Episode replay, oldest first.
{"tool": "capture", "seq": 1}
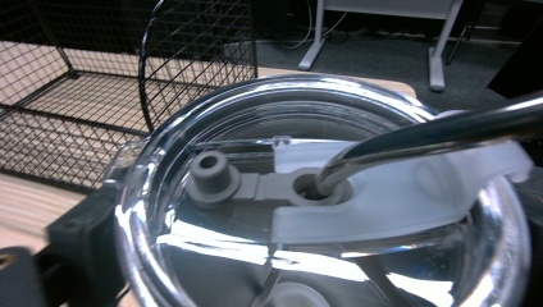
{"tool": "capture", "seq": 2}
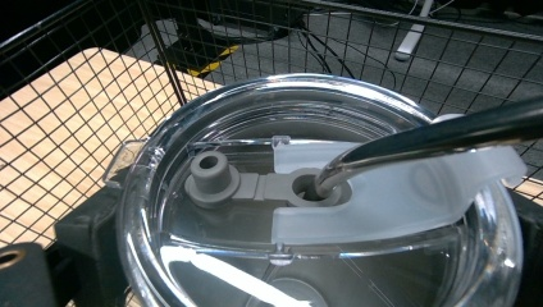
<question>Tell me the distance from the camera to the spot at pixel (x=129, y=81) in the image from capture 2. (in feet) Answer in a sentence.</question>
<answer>That's 1.3 feet.</answer>
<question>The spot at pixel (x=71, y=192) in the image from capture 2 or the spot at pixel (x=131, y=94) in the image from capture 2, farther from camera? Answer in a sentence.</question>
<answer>The spot at pixel (x=131, y=94) in the image from capture 2 is the more distant one.</answer>
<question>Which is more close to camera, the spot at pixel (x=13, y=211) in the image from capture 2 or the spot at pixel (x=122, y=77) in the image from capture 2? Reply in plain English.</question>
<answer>Should be the spot at pixel (x=13, y=211) in the image from capture 2.</answer>
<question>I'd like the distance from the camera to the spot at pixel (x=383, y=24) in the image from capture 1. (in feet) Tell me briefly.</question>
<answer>6.5 feet from the camera.</answer>
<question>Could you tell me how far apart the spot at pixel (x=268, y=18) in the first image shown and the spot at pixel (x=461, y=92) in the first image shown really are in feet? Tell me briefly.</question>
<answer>Best guess: 4.0 feet.</answer>
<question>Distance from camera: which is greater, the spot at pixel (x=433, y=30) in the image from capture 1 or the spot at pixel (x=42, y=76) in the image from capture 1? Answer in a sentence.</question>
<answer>The spot at pixel (x=433, y=30) in the image from capture 1, it's more distant.</answer>
